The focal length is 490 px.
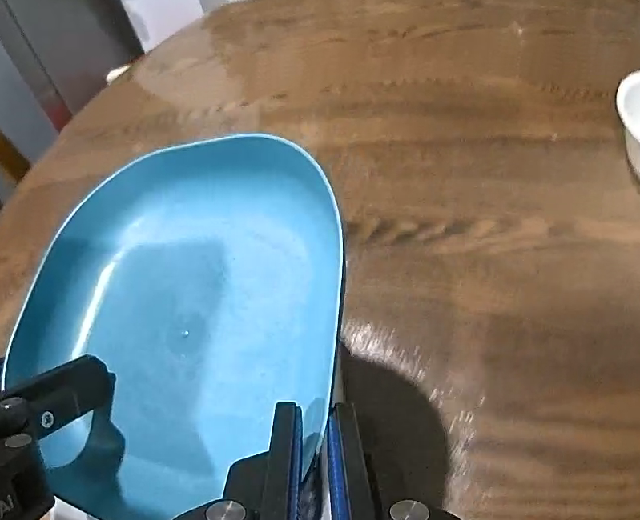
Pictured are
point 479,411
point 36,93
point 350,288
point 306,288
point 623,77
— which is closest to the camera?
point 306,288

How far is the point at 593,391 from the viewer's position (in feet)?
0.712

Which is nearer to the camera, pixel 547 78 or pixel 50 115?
pixel 547 78

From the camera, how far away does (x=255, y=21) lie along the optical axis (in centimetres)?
53.1

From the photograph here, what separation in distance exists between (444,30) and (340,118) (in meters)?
0.168

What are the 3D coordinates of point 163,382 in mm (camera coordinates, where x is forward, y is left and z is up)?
(172, 58, -45)

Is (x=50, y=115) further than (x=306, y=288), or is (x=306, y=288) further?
(x=50, y=115)

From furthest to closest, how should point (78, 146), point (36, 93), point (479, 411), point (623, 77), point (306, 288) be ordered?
point (36, 93), point (78, 146), point (623, 77), point (479, 411), point (306, 288)

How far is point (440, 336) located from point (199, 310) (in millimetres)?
131

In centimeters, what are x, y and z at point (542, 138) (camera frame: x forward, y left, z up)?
(32.8, -16.2, 9.0)

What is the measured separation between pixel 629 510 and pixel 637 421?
0.152 ft

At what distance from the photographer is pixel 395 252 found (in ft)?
0.960

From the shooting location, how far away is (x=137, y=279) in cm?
19.9

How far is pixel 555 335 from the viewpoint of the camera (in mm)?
240

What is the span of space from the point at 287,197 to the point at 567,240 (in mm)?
184

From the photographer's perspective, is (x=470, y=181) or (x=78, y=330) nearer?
(x=78, y=330)

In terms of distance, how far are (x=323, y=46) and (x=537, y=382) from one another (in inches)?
14.71

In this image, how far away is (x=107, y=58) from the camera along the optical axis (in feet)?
3.949

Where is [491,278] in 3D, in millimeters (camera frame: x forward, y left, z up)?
(268, -97, -10)

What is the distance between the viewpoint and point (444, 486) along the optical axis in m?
0.206

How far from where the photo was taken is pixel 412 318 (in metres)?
0.264

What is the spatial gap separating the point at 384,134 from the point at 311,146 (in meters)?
0.055

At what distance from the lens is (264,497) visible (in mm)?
84
